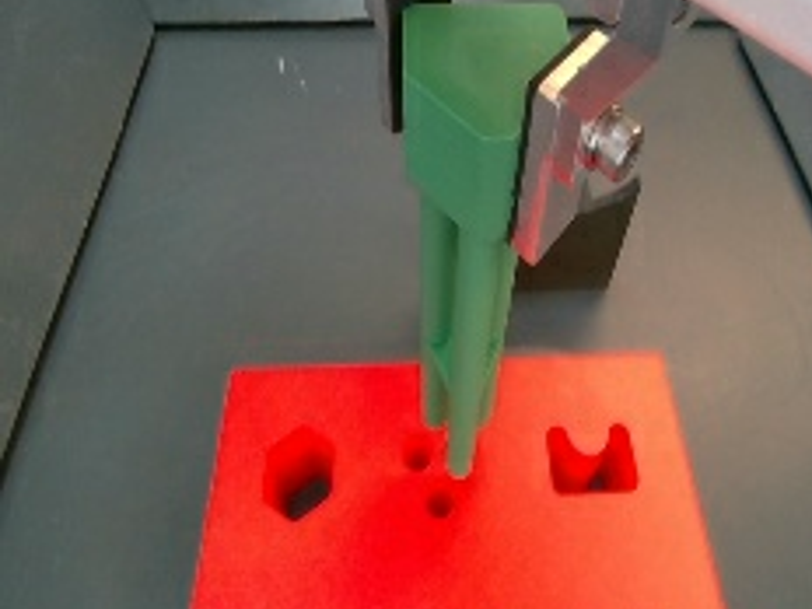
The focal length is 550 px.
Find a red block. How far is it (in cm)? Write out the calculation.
Location: (575, 568)
Endpoints: (208, 535), (705, 535)
Apparent size = 705 − 208 = 497 px
Actual size ≈ 22.6 cm
Distance from the camera = focal length × actual size ÷ apparent size = 550 × 22.6 ÷ 497 = 25.0 cm
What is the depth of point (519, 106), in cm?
12.2
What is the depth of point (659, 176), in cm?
42.3
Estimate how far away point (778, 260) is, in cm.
38.6
